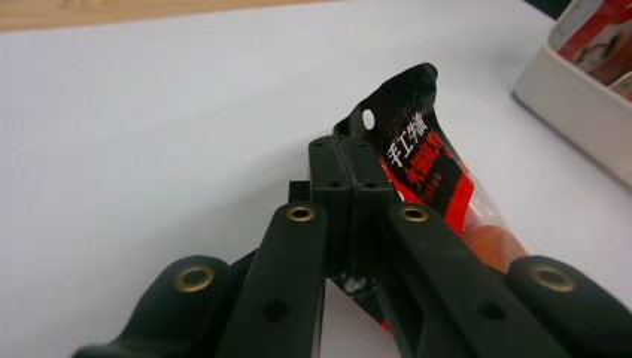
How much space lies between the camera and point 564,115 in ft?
0.89

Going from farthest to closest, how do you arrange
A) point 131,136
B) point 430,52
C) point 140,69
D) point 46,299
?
point 430,52, point 140,69, point 131,136, point 46,299

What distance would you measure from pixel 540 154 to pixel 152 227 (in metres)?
0.28

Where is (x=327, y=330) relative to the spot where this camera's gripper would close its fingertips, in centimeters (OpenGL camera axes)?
(0.0, -6.8, -2.9)

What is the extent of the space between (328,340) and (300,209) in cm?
8.1

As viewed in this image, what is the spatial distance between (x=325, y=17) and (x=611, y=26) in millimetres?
228

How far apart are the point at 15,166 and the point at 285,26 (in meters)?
0.22

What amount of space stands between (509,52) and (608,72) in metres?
0.12

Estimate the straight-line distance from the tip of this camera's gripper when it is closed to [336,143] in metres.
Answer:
0.02

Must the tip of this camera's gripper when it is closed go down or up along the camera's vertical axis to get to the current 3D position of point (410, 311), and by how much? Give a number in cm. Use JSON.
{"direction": "down", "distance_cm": 3.4}

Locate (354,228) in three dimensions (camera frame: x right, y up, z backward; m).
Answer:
(0.010, -0.014, -0.089)

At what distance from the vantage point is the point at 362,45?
0.971 ft

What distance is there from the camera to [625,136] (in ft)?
0.80

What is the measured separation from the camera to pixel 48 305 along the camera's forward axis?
0.12 meters

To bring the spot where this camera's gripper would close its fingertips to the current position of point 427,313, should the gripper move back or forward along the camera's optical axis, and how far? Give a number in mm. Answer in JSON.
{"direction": "back", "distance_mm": 50}

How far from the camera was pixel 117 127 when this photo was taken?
6.81 inches

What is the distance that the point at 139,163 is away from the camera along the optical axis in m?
0.16

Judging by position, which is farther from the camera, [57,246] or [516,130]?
[516,130]

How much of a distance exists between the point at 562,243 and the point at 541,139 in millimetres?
109

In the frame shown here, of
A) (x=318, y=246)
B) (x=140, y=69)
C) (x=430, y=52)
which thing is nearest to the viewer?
(x=318, y=246)

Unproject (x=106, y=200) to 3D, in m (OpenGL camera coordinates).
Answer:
(-0.096, -0.010, -0.147)

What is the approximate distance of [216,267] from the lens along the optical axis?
63mm

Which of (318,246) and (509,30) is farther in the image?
(509,30)

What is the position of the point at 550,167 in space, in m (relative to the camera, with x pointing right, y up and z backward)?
(0.186, 0.009, -0.254)

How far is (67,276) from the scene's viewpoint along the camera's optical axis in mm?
125

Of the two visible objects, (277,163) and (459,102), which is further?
(459,102)

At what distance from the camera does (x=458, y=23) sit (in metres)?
0.39
